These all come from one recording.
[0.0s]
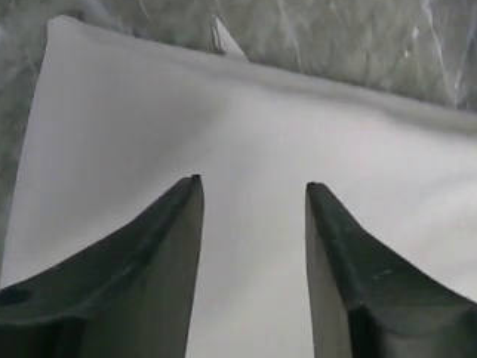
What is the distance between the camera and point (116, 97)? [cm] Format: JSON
{"result_cm": 21.1}

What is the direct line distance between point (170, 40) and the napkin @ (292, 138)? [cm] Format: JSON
{"result_cm": 6.5}

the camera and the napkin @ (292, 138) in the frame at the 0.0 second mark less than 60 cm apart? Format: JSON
{"result": true}

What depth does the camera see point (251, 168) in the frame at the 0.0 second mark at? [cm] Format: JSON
{"result_cm": 23.8}

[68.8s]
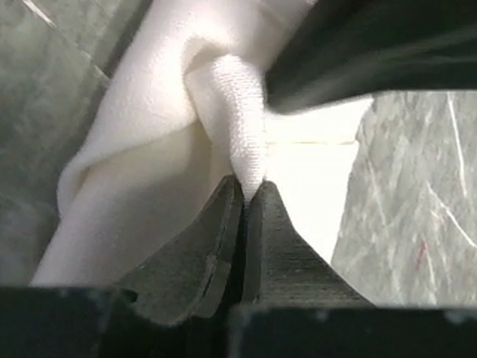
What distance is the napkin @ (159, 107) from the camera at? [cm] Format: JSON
{"result_cm": 13.8}

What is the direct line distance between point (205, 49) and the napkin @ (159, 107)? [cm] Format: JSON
{"result_cm": 1.9}

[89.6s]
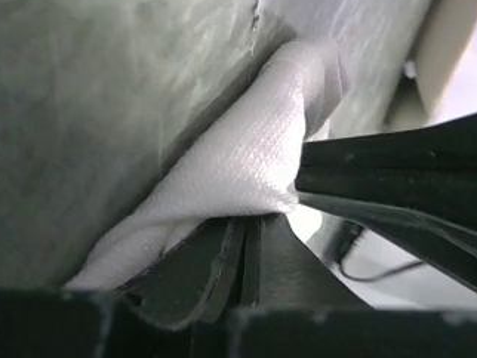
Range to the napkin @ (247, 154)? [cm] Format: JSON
{"result_cm": 12.2}

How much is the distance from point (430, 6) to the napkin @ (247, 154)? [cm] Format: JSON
{"result_cm": 35.0}

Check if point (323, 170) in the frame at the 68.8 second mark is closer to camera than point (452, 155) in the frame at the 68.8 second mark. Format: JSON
{"result": true}

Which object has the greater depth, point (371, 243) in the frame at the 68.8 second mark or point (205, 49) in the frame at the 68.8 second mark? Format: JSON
{"result": "point (371, 243) in the frame at the 68.8 second mark"}

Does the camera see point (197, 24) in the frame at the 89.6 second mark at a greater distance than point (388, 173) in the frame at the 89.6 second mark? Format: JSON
{"result": false}

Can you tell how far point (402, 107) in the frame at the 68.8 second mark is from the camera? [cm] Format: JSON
{"result_cm": 24.7}

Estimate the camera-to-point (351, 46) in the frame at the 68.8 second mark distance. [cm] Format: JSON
{"result_cm": 11.3}

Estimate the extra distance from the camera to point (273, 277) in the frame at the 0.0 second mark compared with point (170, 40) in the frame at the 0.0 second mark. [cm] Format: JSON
{"result_cm": 3.3}

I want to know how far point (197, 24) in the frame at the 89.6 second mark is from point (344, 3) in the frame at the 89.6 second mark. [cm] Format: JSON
{"result_cm": 10.1}

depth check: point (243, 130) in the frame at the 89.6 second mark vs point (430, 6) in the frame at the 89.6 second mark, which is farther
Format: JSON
{"result": "point (430, 6) in the frame at the 89.6 second mark"}

